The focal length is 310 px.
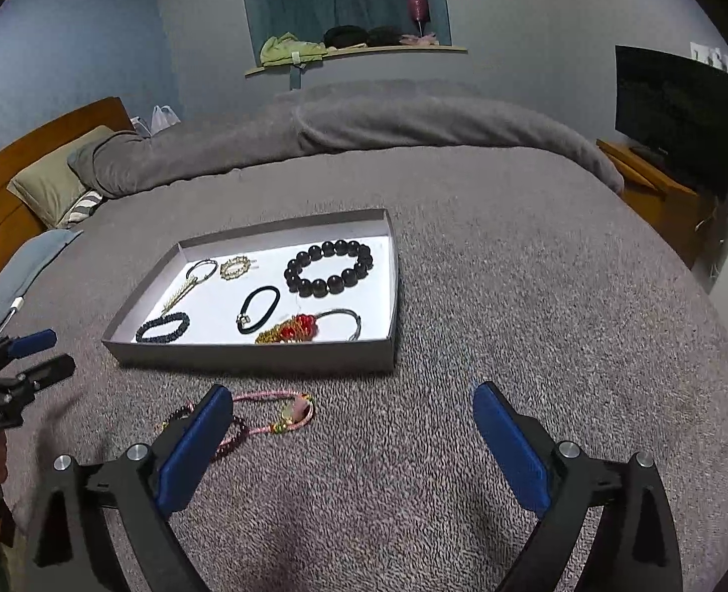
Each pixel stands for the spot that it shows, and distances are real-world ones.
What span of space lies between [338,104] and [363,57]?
5.099 feet

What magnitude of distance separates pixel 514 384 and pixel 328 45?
243.1cm

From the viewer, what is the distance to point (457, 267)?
0.947 ft

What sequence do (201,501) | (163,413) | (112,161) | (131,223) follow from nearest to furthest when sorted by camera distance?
(201,501), (163,413), (131,223), (112,161)

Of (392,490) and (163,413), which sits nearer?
(392,490)

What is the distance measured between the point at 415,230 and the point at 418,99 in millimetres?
503

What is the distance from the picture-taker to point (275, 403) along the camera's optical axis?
20.2cm

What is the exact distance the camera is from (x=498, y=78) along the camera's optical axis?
5.460 ft

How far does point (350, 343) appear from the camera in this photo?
0.631 feet

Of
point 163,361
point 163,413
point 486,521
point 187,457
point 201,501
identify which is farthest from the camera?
point 163,361

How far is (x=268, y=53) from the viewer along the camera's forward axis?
64.82 inches

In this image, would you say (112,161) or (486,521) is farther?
(112,161)

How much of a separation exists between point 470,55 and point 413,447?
2417 mm

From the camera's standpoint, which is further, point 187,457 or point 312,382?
point 312,382

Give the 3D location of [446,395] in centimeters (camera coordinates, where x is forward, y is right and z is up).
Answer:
(18.7, 5.4, -6.4)

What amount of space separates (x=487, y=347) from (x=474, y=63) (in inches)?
91.69

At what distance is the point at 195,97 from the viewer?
1.831 m

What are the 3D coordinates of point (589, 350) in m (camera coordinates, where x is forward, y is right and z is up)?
(0.187, 0.175, -0.040)

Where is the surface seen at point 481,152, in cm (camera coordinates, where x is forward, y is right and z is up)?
(57.1, 25.3, 30.6)

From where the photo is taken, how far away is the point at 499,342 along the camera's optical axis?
211mm

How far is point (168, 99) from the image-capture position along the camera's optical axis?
1.675 m

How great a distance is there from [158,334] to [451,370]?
0.293 metres

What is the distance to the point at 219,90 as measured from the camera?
1822 millimetres
